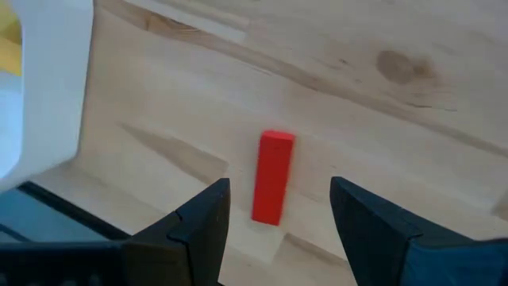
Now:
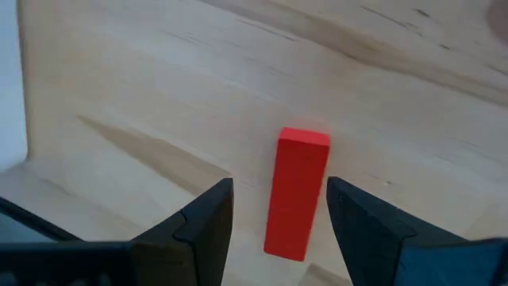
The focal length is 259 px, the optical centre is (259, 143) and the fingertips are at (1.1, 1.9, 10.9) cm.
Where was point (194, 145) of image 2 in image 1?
[203, 143]
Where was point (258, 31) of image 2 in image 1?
[249, 69]
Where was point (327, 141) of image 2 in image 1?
[292, 137]
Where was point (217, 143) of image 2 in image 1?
[219, 141]
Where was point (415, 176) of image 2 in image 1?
[350, 162]
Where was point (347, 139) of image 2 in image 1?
[306, 137]
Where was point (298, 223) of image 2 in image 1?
[273, 195]
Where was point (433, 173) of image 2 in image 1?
[361, 160]
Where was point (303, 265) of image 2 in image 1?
[279, 230]
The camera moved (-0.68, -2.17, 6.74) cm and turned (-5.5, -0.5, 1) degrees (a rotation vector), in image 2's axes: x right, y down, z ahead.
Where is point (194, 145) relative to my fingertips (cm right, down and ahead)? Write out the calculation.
Match in image 1: (203, 143)
Lens distortion: small
Corrected for the turn = (203, 143) rotated by (5.5, 0.5, -1) degrees = (205, 119)
Parallax in y = 119 - 145 = -26 px
Pixels from centre = 119 - 143 = -24 px
Depth = (focal length * move down - pixels from centre * move ahead) / parallax = (259 * (-2.17) - (-24) * 6.74) / (-26) = (-562.03 - (-161.76)) / (-26) = -400.27 / (-26) = 15.4 cm
Right of the camera = (x - centre x) * depth / focal length = (194 - 259) * 15.4 / 259 = -3.9 cm
Down from the camera = (y - centre y) * depth / focal length = (145 - 143) * 15.4 / 259 = 0.1 cm
Offset = (right, down, depth) - fingertips = (-3.9, 0.1, 15.4) - (1.1, 1.9, 10.9) = (-5.0, -1.8, 4.5) cm
If I closed now, would that point be between the fingertips? no
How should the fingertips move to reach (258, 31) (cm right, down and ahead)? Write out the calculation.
Match in image 1: (249, 69)
Lens distortion: small, but there's too little parallax to triangulate reliably
Depth by eye ≈ 12.0 cm
Right of the camera = (x - centre x) * depth / focal length = (258 - 259) * 12.0 / 259 = 0.0 cm
Down from the camera = (y - centre y) * depth / focal length = (31 - 143) * 12.0 / 259 = -5.2 cm
Offset = (right, down, depth) - fingertips = (0.0, -5.2, 12.0) - (1.1, 1.9, 10.9) = (-1.1, -7.1, 1.1) cm
If I closed now, would that point be between the fingertips? no
